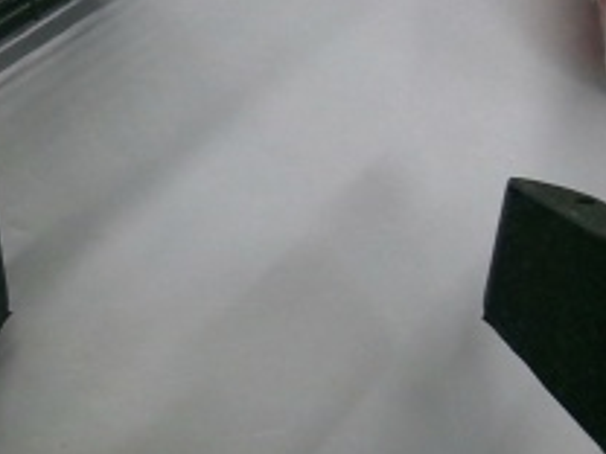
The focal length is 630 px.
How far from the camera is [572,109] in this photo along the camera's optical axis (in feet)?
0.500

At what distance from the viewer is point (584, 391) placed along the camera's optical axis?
87 mm

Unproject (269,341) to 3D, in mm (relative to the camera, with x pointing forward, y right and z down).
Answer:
(116, -7, 21)

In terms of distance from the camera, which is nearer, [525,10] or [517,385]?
[517,385]

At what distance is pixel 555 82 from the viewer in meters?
0.154

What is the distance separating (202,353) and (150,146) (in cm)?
4.2

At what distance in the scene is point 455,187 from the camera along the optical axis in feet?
0.452

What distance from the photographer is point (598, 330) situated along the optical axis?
85 millimetres

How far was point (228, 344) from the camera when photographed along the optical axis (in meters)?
0.114

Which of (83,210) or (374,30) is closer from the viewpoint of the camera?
(83,210)

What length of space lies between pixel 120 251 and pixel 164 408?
30mm

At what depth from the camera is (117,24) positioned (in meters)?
0.130

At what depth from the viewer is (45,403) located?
10.2 cm

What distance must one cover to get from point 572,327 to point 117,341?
0.071 m

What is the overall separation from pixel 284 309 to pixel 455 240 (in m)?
0.039

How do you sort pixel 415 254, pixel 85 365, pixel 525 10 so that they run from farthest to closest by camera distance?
1. pixel 525 10
2. pixel 415 254
3. pixel 85 365

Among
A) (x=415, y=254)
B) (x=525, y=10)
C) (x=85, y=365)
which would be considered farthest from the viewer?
(x=525, y=10)

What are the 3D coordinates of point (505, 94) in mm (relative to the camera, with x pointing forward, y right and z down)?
(149, 44, -29)

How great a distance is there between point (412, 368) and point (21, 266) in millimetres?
75

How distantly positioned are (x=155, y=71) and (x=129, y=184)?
0.026 metres

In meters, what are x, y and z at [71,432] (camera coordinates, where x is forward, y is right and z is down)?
(0.102, -0.039, 0.035)

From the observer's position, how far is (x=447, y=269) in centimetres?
13.1

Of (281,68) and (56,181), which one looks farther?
(281,68)
